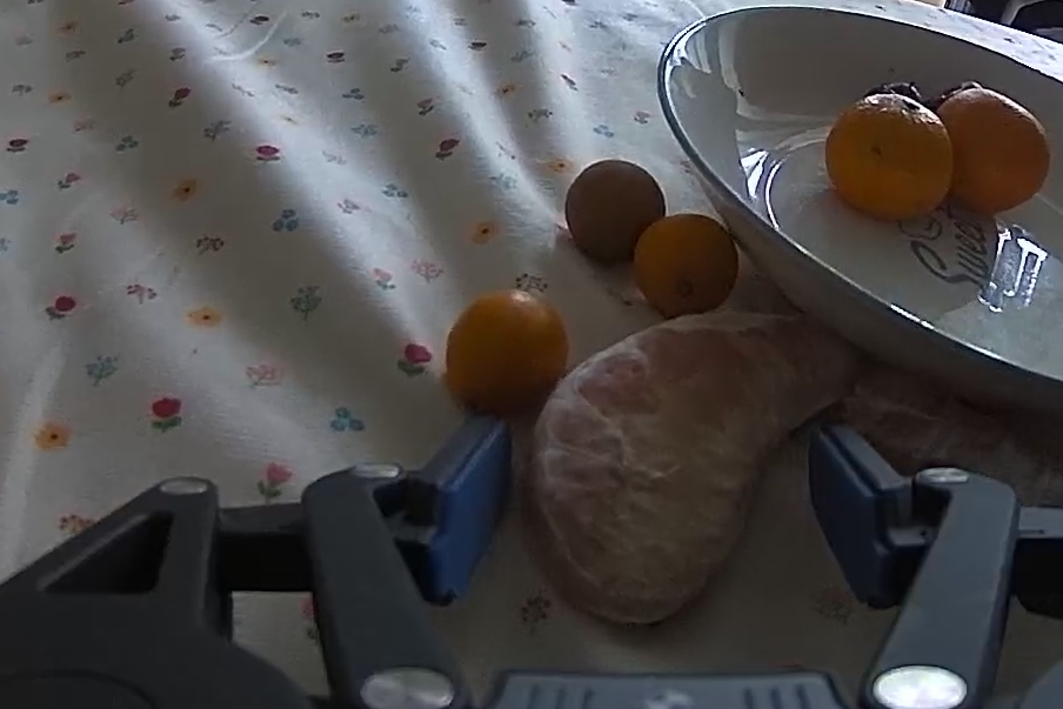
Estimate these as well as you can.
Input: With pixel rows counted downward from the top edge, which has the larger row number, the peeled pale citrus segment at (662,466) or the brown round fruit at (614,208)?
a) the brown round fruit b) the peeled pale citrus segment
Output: b) the peeled pale citrus segment
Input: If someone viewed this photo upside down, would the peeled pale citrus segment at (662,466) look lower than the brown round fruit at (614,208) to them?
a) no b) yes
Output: a) no
